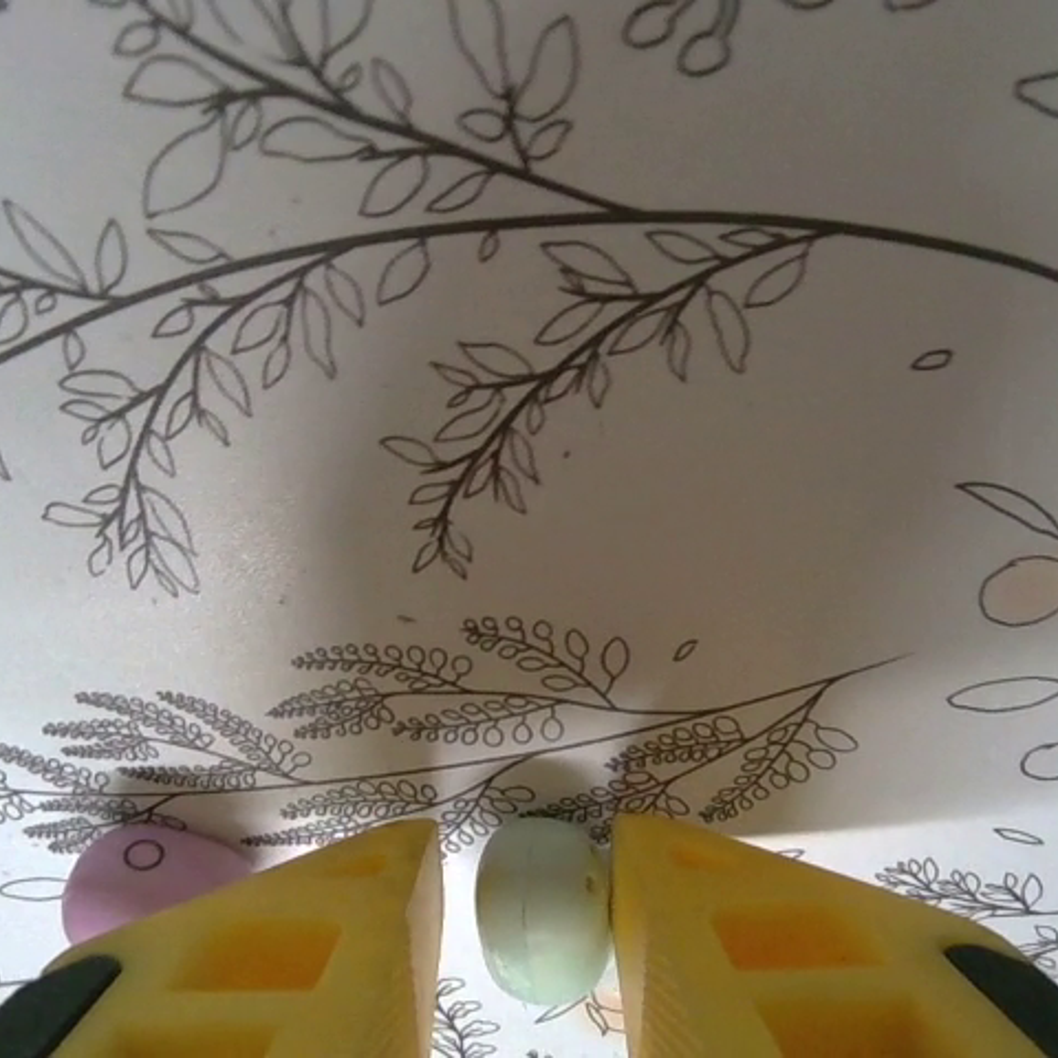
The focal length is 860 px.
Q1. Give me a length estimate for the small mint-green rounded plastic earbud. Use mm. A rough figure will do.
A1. 20 mm.

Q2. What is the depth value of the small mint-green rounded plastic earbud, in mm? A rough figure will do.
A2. 89 mm.

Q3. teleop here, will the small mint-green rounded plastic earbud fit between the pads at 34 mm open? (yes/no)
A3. Yes.

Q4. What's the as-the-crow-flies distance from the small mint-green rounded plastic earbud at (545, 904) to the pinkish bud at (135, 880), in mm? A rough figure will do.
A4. 45 mm.

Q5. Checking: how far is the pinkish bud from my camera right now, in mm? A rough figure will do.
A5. 93 mm.

